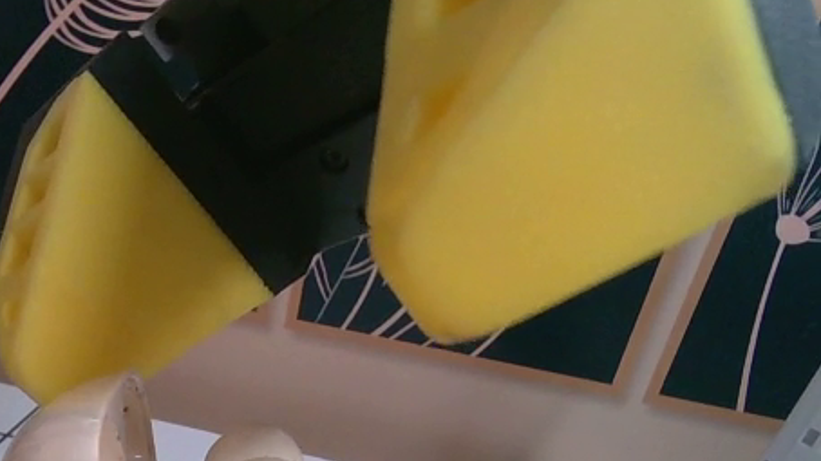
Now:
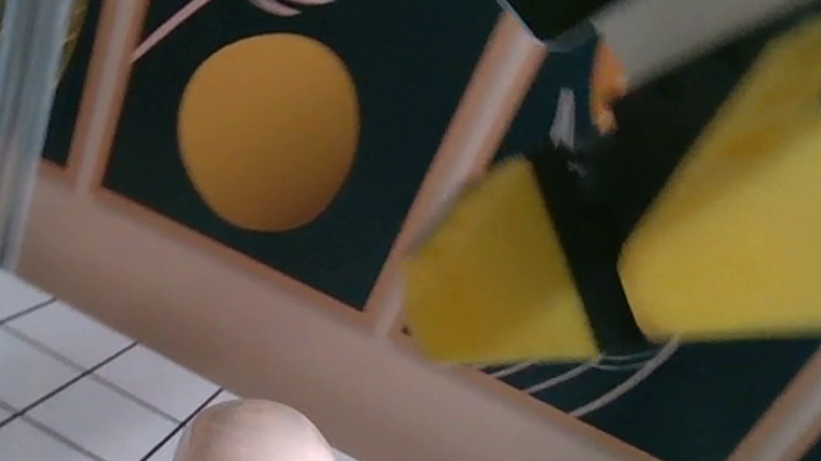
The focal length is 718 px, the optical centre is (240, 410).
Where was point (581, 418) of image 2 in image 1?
[482, 355]
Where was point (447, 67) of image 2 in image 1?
hidden
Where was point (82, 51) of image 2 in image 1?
out of view
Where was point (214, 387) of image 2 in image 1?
hidden
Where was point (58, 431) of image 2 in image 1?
out of view
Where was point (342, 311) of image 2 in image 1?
hidden
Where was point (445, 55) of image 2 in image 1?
hidden
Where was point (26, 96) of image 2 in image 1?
out of view
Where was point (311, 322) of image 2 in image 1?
hidden
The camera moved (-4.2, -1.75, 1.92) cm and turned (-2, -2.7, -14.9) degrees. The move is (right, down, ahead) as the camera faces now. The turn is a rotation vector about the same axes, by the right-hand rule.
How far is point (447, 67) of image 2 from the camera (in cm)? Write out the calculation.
Same point in image 1: hidden, so can't triangulate
Depth by eye ≈ 60.4 cm
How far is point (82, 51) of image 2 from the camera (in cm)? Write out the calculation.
Same point in image 1: out of view, so can't triangulate
Depth by eye ≈ 70.9 cm
